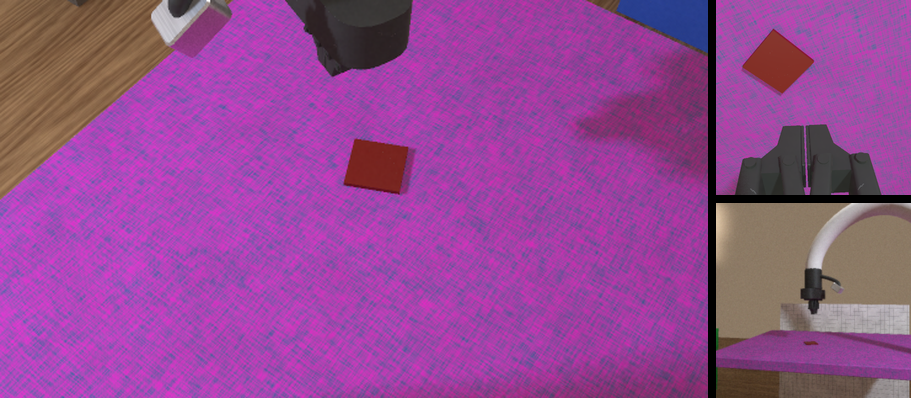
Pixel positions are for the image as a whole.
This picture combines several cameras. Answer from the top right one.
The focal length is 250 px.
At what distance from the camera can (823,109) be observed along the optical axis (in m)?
0.271

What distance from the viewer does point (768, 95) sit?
255mm

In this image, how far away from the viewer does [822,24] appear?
0.696ft

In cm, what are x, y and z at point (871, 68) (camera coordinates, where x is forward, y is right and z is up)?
(24.3, 5.7, 2.8)

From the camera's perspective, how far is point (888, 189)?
37.0 centimetres

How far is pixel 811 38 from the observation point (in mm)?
220

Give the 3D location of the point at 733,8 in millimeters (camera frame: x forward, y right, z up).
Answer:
(200, -66, 73)

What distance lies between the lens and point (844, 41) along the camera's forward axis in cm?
22.4

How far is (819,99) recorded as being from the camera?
0.262m

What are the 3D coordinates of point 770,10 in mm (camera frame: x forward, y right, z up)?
(203, -36, 72)

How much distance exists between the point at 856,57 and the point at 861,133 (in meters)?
0.104

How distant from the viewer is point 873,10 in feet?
0.681

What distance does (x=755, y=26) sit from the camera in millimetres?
210
